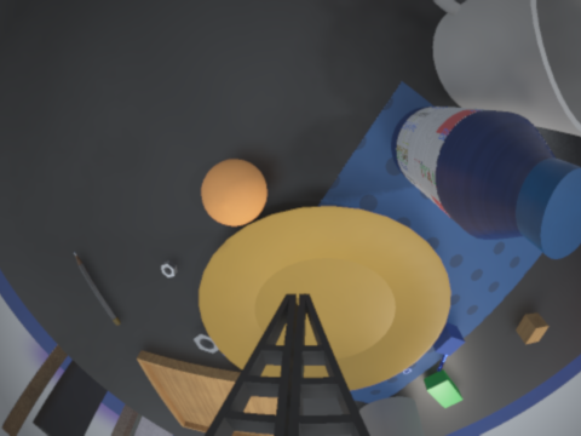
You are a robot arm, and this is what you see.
**What's the z-distance of the plate at x=346, y=280 from the camera (meters)?**
0.210

**In this image, which is closer: the ball at x=234, y=191 or the pencil at x=97, y=291?**
ball

**Guess how far the block at x=448, y=339 is from the lens. Report lengths in meters.**
0.206

**I want to know how far the mug at x=516, y=69 is from the camera. Report lengths in meters.**
0.071

